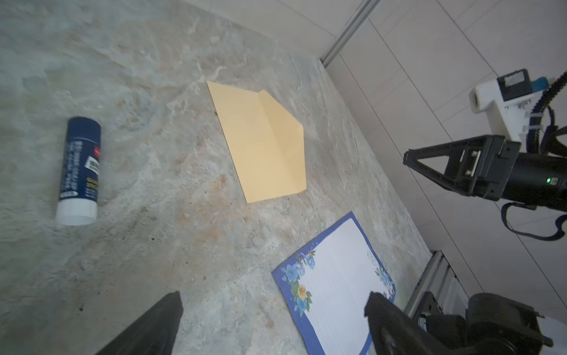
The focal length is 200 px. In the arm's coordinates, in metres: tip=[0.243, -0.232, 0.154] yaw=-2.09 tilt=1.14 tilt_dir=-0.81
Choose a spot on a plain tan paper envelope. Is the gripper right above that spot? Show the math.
Plain tan paper envelope: at (262, 131)
Where the gripper would land: (192, 319)
Error right in the picture ≈ 0.066 m
Error up in the picture ≈ 0.288 m
Picture right, in the arm's axes = (cos(yaw), sin(yaw)) = (cos(-2.09), sin(-2.09)) = (-0.496, -0.868)
Picture up, in the arm's axes = (-sin(yaw), cos(yaw)) = (0.868, -0.496)
Move = error right * picture right + error up * picture up = 0.066 * (-0.496, -0.868) + 0.288 * (0.868, -0.496) = (0.217, -0.200) m
Target = tip + move = (0.243, -0.232) + (0.217, -0.200) = (0.460, -0.432) m
Length of the move = sqrt(0.217^2 + (-0.200)^2) = 0.295 m
Lined up (within 0.02 m)? 0.295 >= 0.02, so no
